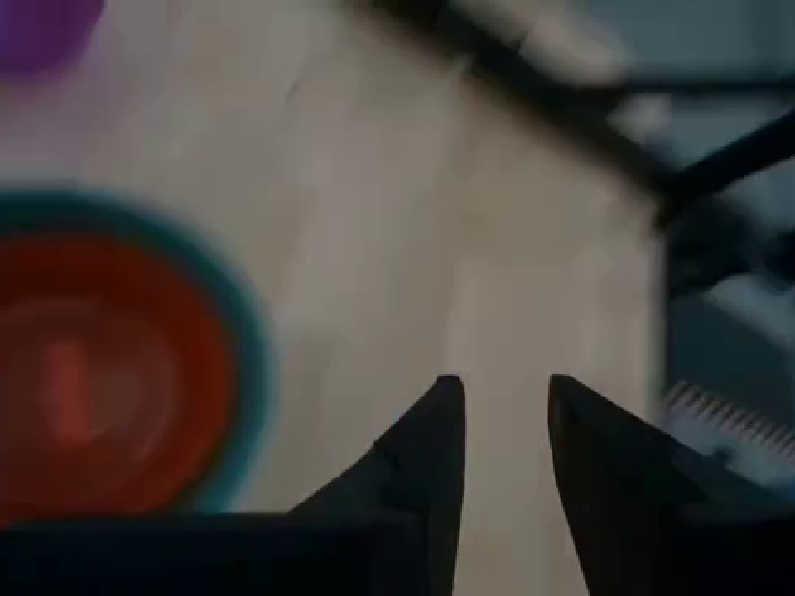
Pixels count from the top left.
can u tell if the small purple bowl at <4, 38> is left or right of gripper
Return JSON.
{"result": "left"}
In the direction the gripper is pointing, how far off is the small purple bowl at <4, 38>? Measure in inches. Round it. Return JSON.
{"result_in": 10}
